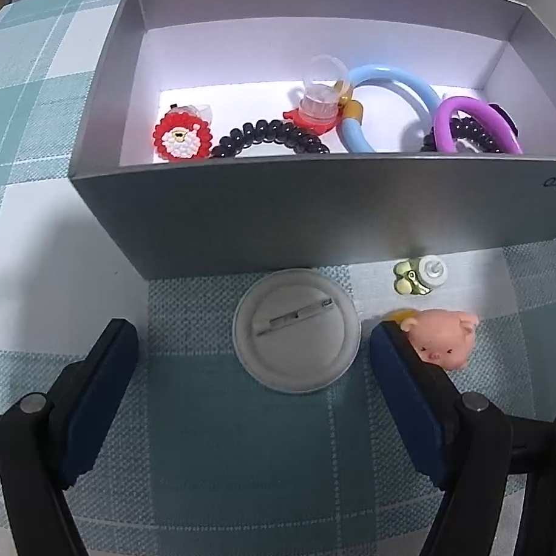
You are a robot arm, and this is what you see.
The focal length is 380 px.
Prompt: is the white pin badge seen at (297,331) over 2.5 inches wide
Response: No.

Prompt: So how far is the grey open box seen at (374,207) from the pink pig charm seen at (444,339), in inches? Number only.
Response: 1.8

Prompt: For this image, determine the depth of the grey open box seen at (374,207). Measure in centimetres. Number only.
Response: 9.1

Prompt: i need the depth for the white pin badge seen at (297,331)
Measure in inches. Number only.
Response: 4.6

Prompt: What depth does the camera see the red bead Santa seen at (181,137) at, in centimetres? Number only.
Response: 13.7

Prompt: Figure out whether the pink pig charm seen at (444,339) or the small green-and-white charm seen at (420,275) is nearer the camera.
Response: pink pig charm

